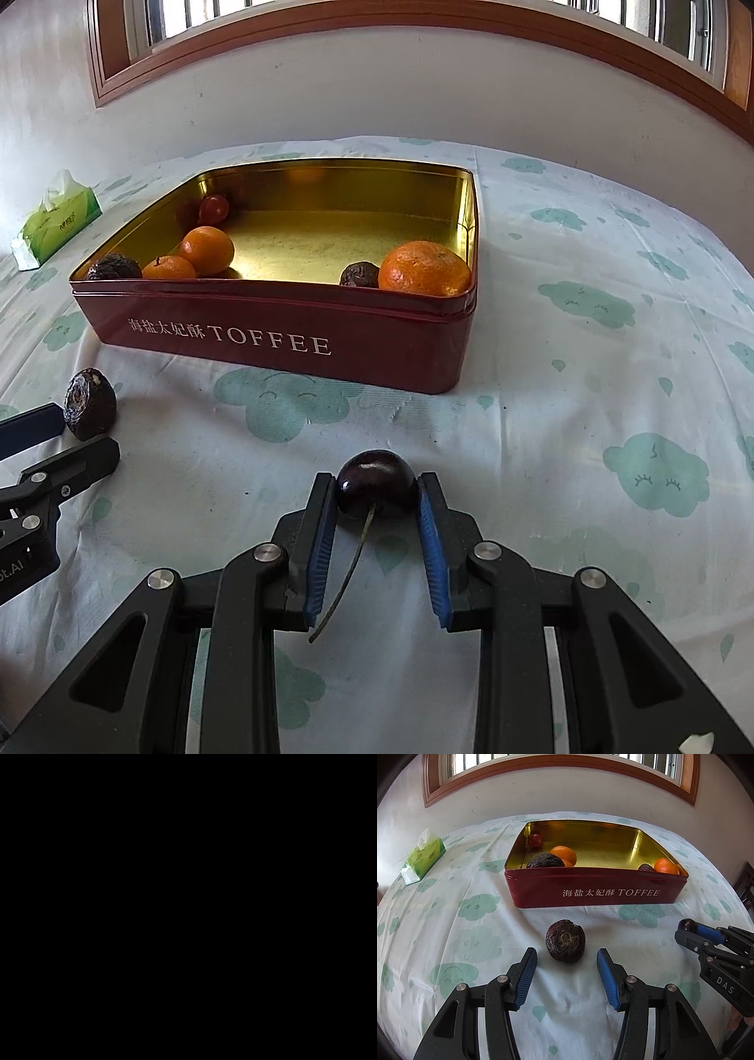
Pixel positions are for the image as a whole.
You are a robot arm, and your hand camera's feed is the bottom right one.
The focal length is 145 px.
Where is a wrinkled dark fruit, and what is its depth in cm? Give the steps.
Position in the image: (565, 941)
Edges: (563, 962), (567, 919)
Size in the image = √((567 − 563)² + (962 − 919)²) = 43 px
Actual size ≈ 3.6 cm
Depth = focal length × actual size ÷ size in the image = 145 × 3.6 ÷ 43 = 12.1 cm
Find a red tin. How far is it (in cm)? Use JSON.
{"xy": [596, 890], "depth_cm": 15.0}
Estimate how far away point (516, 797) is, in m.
0.467
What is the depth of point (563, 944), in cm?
11.5
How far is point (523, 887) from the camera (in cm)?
13.9
